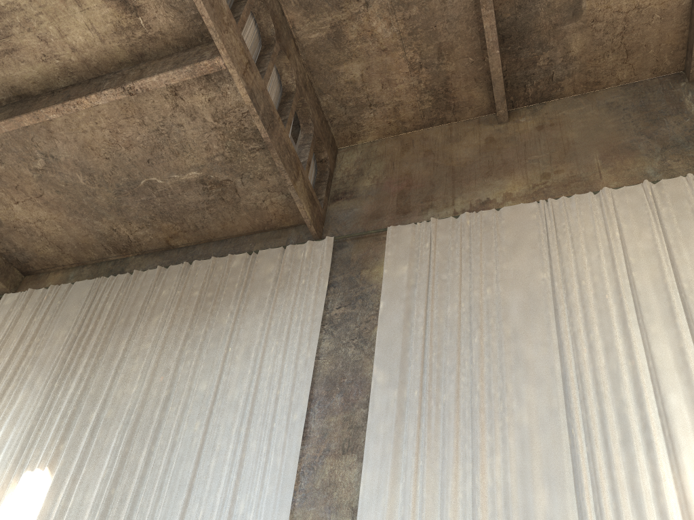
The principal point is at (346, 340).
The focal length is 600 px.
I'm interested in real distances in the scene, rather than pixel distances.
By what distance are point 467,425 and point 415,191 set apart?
198 inches

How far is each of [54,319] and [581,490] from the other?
1007 centimetres

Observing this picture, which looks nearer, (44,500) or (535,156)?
(44,500)

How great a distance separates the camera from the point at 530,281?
8.57 meters

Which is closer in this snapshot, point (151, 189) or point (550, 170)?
point (550, 170)

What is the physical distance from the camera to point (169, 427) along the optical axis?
29.9 ft

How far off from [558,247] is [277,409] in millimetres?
4769

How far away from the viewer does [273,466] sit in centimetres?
808

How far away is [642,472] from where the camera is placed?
21.3 ft

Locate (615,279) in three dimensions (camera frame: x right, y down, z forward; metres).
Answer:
(3.66, -0.82, 8.11)

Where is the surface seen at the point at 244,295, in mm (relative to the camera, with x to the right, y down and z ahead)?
(-1800, -788, 10442)

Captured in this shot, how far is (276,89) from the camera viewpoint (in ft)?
34.5

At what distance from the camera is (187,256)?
1190 cm

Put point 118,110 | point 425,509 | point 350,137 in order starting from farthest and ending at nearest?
point 350,137, point 118,110, point 425,509

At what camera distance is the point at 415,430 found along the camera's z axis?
302 inches

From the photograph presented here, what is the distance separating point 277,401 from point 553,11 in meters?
7.82

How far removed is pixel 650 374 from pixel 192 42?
771 centimetres

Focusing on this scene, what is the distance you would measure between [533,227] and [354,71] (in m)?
4.66

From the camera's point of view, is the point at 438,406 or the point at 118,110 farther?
the point at 118,110

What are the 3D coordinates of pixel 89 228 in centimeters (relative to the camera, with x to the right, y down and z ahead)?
(-520, -226, 1200)

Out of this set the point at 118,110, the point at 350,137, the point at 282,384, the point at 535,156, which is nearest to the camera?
the point at 282,384

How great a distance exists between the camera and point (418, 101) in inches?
450

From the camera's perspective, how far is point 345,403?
28.0 feet
